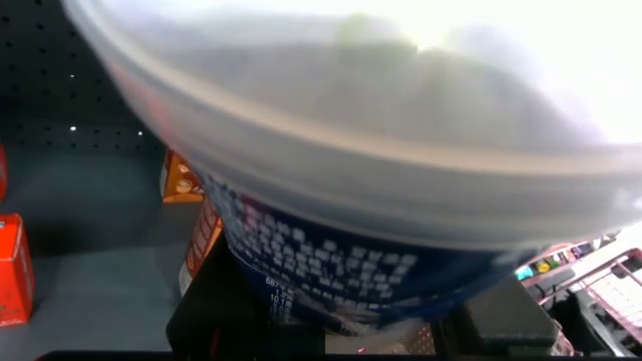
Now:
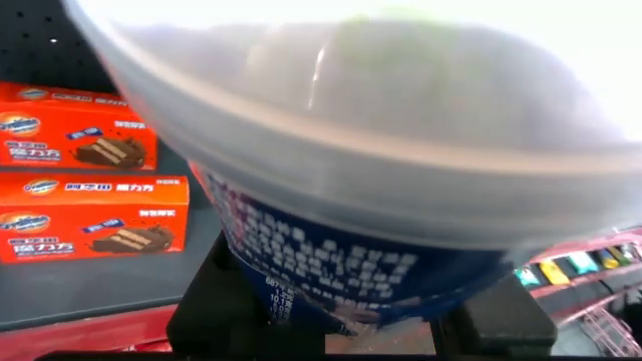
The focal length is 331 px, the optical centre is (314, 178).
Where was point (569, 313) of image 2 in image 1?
hidden
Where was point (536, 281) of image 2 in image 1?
hidden
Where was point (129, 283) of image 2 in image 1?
out of view
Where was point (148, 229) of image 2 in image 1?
out of view
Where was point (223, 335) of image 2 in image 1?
on the gripper
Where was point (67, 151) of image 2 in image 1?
out of view
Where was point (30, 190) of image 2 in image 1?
out of view
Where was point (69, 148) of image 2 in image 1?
out of view
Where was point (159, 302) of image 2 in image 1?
out of view
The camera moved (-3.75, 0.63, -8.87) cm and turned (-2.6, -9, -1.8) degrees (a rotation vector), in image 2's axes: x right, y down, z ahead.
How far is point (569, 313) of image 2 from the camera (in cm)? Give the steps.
Same point in image 1: hidden, so can't triangulate
Depth by eye ≈ 155.4 cm
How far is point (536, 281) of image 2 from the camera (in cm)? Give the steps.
Same point in image 1: hidden, so can't triangulate
Depth by eye ≈ 109.4 cm
